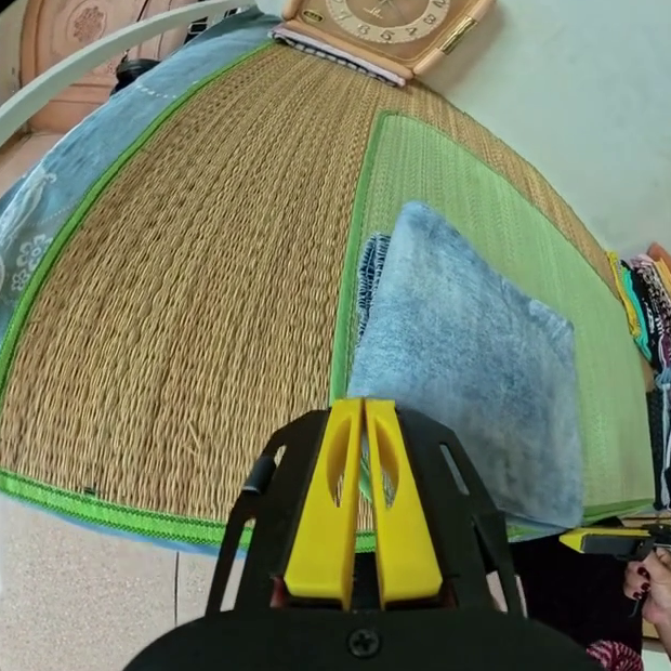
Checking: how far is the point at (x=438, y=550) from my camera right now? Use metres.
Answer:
0.057 metres
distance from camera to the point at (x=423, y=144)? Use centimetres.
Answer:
53.1 centimetres
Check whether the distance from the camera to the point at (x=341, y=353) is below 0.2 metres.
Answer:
No
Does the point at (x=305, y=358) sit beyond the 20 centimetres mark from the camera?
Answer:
Yes
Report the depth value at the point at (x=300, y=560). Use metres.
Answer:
0.057 metres
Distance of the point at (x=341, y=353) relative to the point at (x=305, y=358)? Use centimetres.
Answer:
3.5 centimetres
